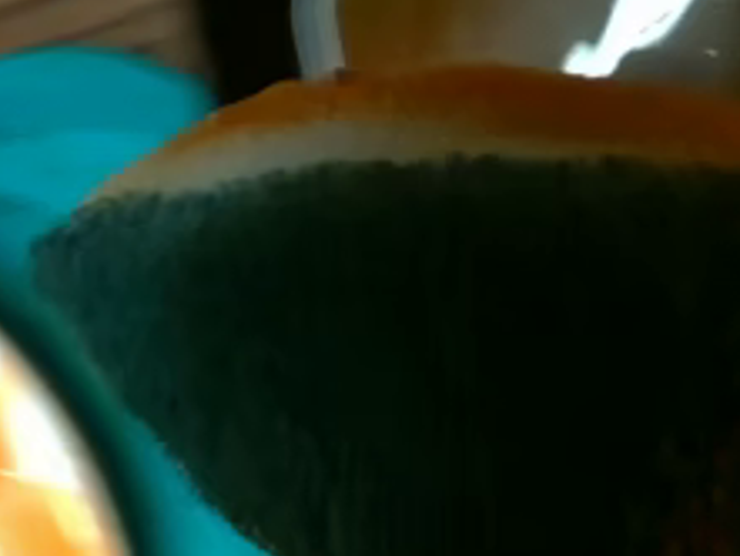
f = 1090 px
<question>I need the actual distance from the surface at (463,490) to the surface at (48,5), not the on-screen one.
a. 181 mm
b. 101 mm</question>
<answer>a.</answer>
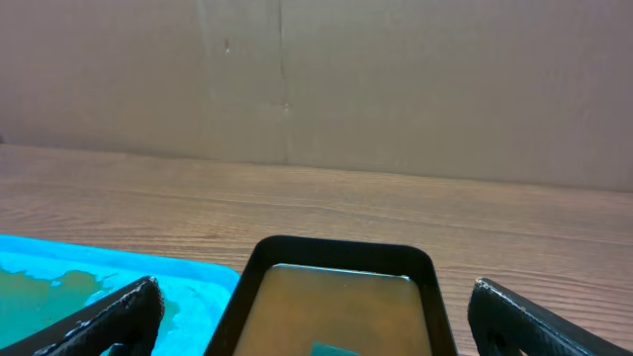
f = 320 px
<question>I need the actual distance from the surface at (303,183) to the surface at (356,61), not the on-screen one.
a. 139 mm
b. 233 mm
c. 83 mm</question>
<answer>b.</answer>
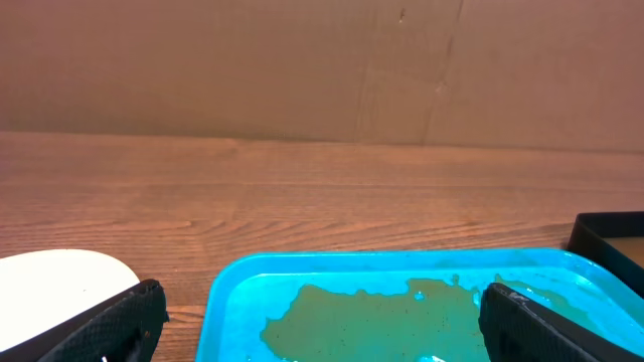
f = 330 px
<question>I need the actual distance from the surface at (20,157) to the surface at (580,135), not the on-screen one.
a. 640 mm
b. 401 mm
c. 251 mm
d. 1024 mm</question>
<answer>d.</answer>
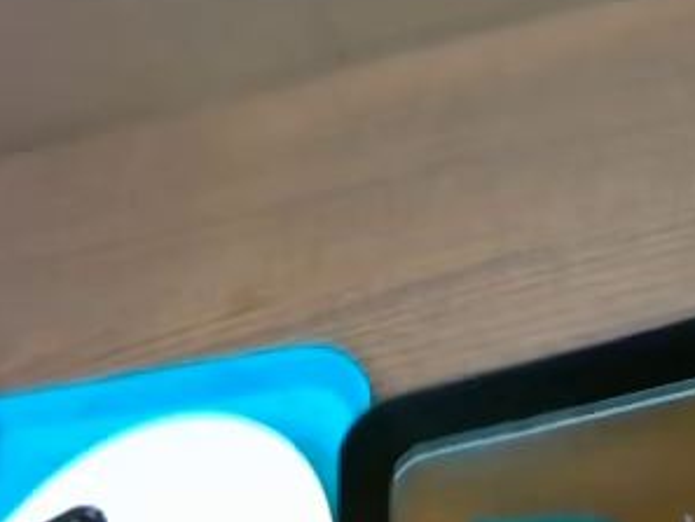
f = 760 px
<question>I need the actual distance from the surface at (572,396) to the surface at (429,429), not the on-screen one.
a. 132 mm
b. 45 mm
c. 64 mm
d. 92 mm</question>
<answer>c.</answer>
